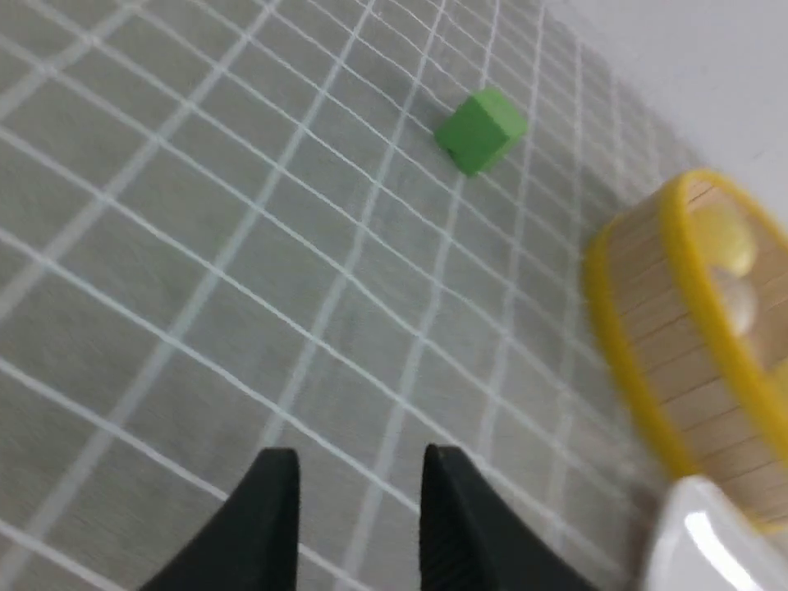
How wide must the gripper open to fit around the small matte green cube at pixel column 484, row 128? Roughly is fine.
Approximately 5 cm.

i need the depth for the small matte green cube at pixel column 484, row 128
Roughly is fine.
Approximately 42 cm.

